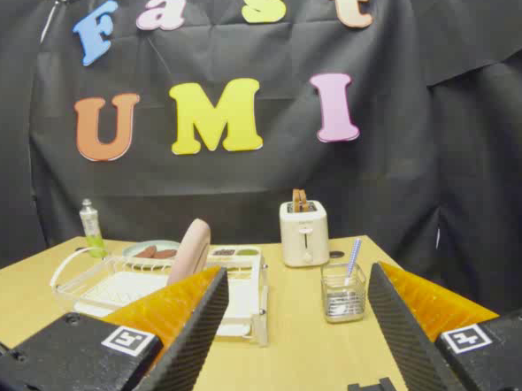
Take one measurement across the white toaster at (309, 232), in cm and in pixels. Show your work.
Physical span ≈ 12.1 cm
Endpoints: (281, 235), (327, 231)
Apparent span = √((327 − 281)² + (235 − 231)²) = 46 px
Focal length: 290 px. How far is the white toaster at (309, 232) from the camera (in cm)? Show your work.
Distance from the camera = focal length × physical span ÷ apparent span = 290 × 12.1 ÷ 46 = 76.3 cm
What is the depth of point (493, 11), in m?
0.628
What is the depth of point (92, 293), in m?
0.425
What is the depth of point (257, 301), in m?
0.389
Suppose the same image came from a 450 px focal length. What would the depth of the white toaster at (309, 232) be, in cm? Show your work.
Distance from the camera = focal length × physical span ÷ apparent span = 450 × 12.1 ÷ 46 = 118.4 cm
